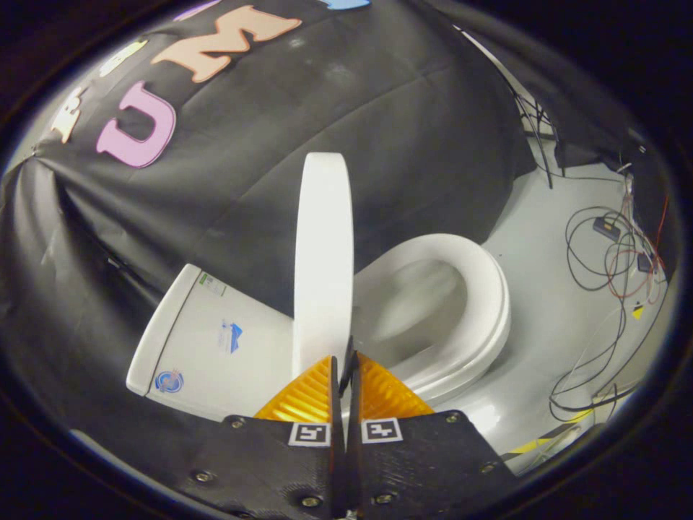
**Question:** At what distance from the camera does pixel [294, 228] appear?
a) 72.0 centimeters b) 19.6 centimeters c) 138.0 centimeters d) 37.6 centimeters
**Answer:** a)

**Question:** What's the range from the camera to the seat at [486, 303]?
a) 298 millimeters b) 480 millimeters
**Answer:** a)

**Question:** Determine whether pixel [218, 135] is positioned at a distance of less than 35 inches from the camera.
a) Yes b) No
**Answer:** a)

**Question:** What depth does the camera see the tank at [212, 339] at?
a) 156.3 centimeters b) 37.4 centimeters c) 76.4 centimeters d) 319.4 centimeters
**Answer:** b)

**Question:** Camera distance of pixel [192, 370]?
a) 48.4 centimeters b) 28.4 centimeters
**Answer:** b)

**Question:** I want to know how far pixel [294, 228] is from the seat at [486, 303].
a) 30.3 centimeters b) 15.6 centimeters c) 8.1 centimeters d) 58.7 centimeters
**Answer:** d)

